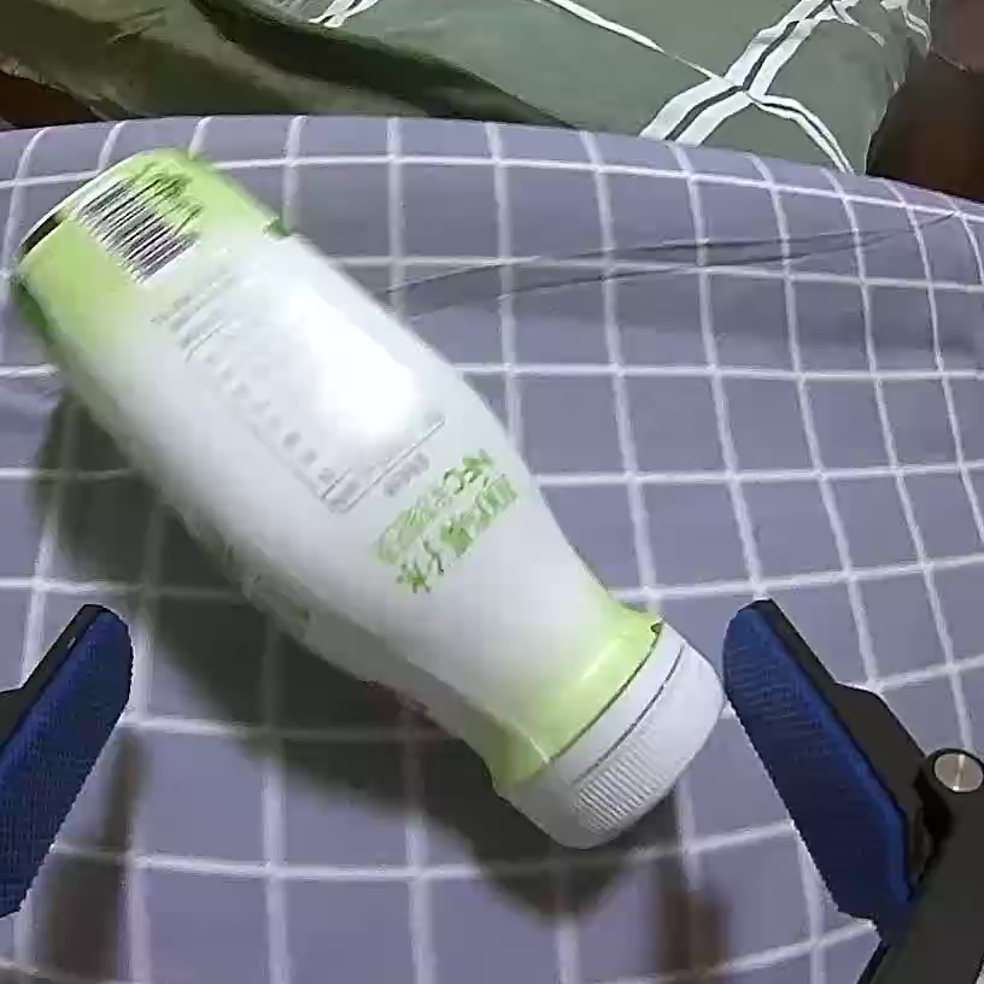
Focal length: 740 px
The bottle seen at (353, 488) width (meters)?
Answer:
0.048 m
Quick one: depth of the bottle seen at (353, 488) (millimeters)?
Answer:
It's roughly 106 mm from the lens.
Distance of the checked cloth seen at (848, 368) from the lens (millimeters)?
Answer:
175 mm or so.
